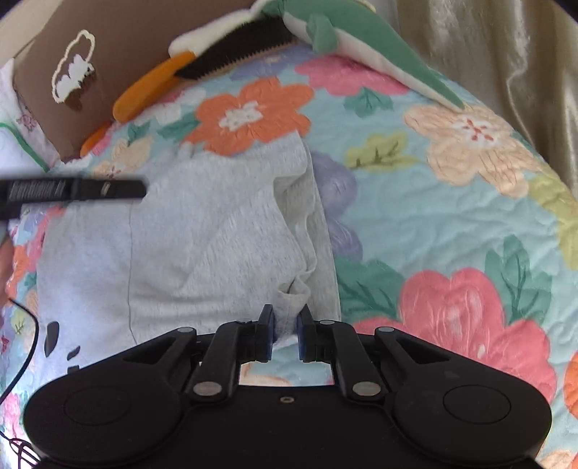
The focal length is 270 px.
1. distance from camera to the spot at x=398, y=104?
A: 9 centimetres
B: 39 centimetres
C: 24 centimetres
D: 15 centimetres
C
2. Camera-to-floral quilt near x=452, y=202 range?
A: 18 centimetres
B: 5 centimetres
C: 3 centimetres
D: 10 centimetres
A
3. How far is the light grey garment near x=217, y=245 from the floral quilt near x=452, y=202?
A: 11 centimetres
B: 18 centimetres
B
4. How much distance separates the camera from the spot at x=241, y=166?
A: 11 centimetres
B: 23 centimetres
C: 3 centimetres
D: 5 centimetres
B
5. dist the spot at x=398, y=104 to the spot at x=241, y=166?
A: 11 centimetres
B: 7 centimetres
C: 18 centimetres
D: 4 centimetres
C
